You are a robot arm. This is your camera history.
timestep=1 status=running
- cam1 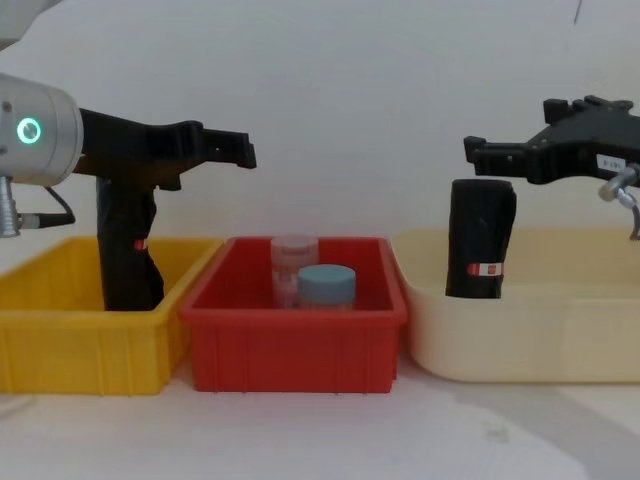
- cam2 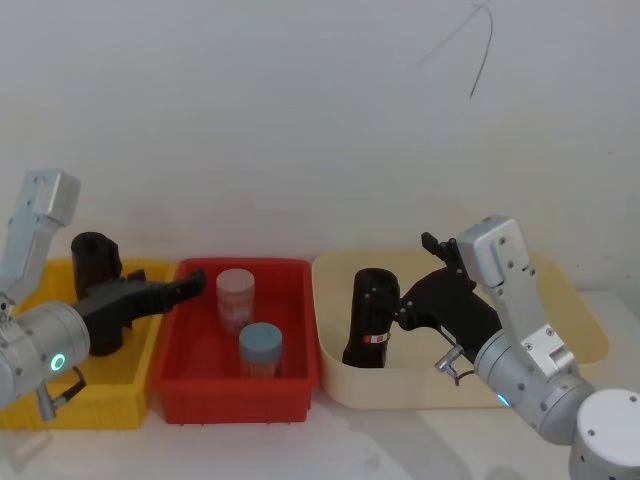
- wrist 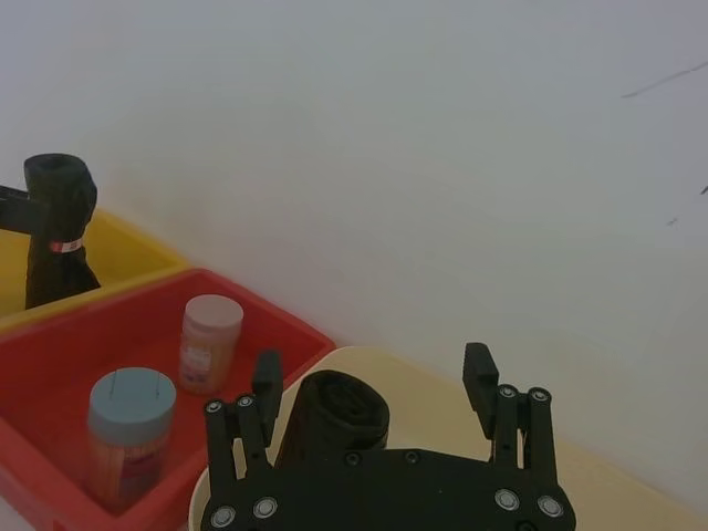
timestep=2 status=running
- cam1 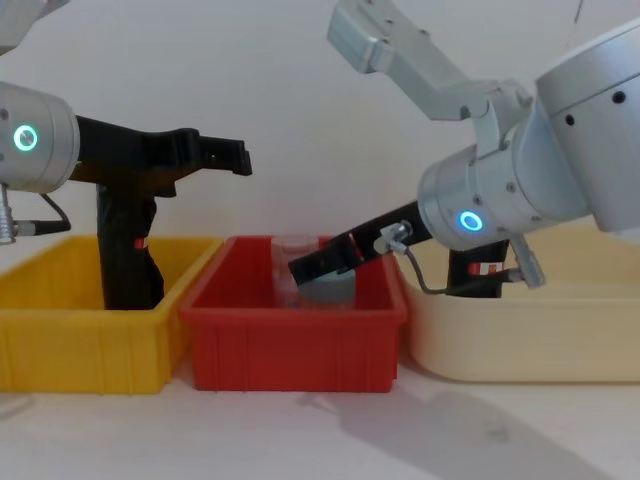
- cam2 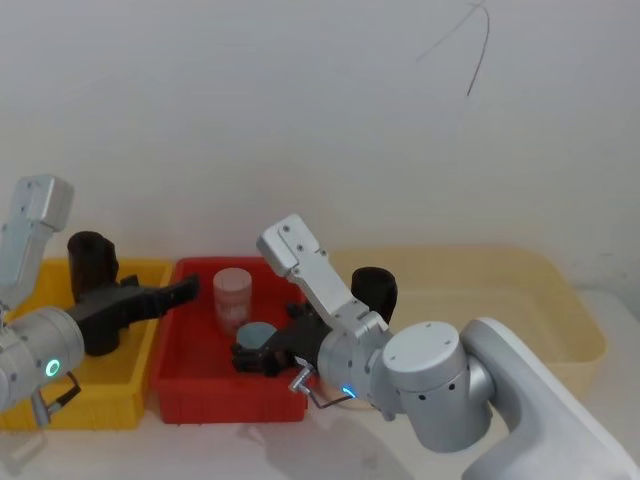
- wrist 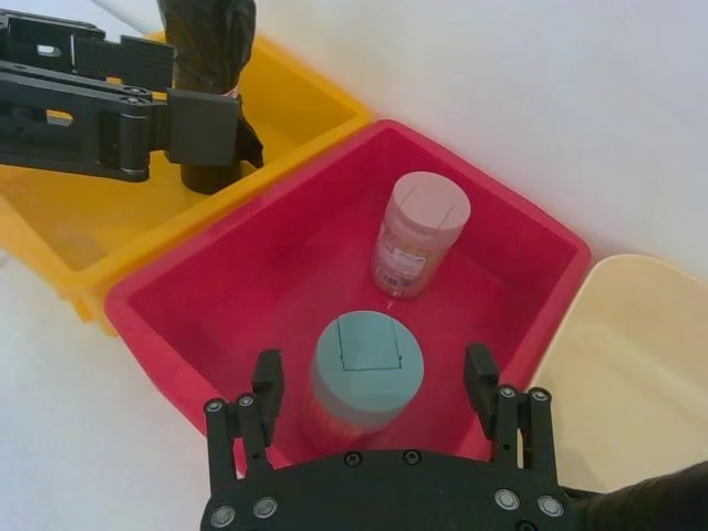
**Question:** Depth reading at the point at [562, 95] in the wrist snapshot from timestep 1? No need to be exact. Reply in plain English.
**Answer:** Roughly 31cm.

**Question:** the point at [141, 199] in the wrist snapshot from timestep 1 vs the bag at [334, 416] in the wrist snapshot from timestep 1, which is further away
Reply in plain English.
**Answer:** The point at [141, 199] in the wrist snapshot from timestep 1 lies farther out.

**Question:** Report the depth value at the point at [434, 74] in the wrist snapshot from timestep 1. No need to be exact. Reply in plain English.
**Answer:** About 34cm from the camera.

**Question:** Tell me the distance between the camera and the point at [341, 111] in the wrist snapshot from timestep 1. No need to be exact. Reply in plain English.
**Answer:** Close to 38cm.

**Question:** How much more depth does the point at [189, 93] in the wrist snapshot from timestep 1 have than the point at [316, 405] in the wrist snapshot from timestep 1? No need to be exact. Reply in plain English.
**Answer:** Depth difference is 23cm.

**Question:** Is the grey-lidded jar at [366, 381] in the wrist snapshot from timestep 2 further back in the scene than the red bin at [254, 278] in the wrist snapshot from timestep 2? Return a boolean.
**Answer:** False

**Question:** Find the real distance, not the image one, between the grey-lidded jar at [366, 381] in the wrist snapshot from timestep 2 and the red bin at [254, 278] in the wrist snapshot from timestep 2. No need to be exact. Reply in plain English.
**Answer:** Roughly 14cm.

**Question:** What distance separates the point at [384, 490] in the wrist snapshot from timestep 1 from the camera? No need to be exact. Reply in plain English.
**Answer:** Approximately 10cm.

